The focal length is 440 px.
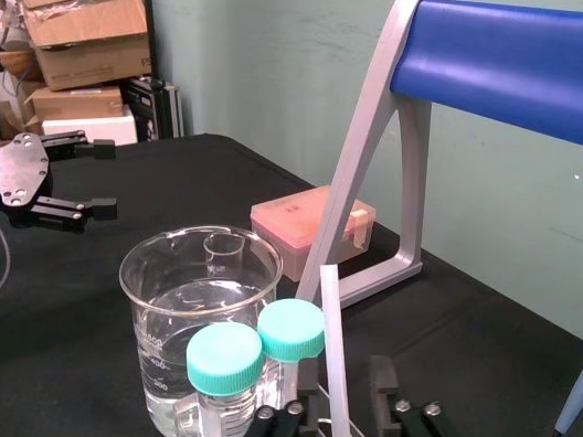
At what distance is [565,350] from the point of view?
37.0cm

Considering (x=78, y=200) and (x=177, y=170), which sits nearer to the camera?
(x=78, y=200)

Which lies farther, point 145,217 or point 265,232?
point 145,217

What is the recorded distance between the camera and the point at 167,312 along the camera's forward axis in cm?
22.2

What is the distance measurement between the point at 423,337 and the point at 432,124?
20.06 inches

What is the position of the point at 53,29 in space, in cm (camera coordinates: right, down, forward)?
(-82.0, -65.6, 154.9)

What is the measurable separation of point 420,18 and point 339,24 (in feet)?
2.211

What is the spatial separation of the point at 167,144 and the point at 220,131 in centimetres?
76.5

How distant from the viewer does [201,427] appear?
8.28 inches

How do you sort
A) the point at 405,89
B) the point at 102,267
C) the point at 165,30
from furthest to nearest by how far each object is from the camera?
the point at 165,30, the point at 102,267, the point at 405,89

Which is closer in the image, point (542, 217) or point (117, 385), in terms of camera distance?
point (117, 385)

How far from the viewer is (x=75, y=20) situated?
5.176 feet

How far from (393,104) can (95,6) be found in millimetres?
1631

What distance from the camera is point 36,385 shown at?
0.326 metres

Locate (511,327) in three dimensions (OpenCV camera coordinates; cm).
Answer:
(20.9, 10.3, 39.7)

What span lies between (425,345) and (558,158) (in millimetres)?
413

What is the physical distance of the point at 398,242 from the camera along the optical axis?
52.9 cm

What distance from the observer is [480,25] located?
27.1 centimetres

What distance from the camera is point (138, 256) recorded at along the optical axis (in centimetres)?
27.4

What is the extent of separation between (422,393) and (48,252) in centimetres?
40.4

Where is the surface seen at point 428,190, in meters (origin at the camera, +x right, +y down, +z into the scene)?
(0.267, -0.055, 0.830)

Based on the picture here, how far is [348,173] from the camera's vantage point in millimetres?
347

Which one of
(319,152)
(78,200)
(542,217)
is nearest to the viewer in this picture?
(78,200)
